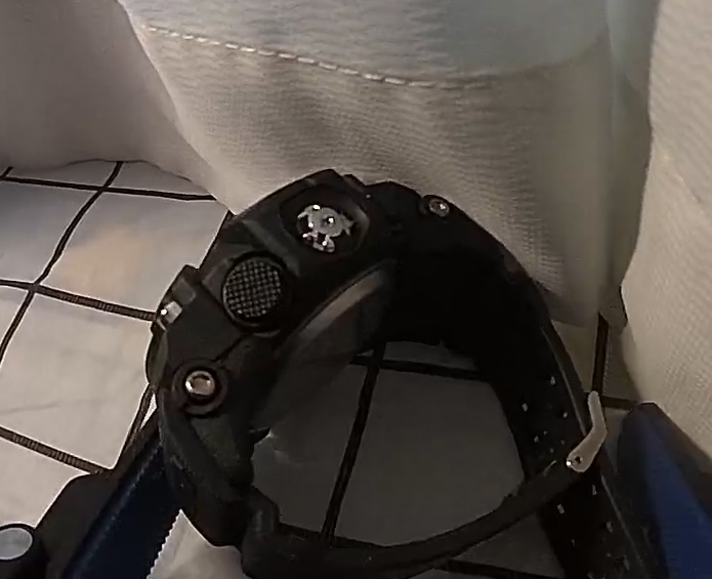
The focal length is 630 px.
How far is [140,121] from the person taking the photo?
14.8 cm

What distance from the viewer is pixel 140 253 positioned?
0.484 feet

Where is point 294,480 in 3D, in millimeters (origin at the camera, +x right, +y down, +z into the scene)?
(-12, 35, 113)

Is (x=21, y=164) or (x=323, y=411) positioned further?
(x=21, y=164)

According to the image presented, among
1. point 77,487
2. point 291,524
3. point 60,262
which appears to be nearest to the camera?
point 77,487

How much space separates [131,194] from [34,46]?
0.05m

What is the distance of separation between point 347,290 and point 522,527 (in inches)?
2.09

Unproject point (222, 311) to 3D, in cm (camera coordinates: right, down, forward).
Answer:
(-1.9, 0.3, 9.0)

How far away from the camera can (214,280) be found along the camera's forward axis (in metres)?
0.09

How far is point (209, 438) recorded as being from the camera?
0.09 metres

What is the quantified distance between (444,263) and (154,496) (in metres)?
0.06

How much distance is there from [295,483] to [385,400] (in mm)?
23

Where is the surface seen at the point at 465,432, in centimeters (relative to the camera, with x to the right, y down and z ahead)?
(2.0, 2.7, 11.4)

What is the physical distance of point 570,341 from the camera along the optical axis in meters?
0.12

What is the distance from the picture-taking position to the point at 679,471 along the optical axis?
83 mm

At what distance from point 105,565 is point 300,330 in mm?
45

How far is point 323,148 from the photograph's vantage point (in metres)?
0.10

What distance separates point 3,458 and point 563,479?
116 millimetres

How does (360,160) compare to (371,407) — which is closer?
(360,160)

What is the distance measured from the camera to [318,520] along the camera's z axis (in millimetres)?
108

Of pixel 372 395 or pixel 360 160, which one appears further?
pixel 372 395

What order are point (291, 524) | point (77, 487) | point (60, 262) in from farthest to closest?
point (60, 262), point (291, 524), point (77, 487)

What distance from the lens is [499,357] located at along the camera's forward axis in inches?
4.47
